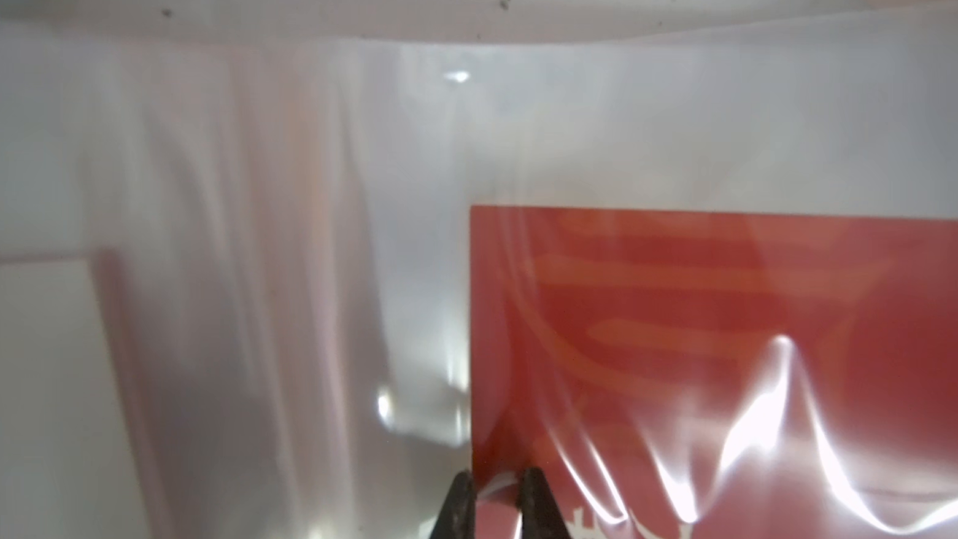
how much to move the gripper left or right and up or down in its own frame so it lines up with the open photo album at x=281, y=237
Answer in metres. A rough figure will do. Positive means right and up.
-0.04, 0.06
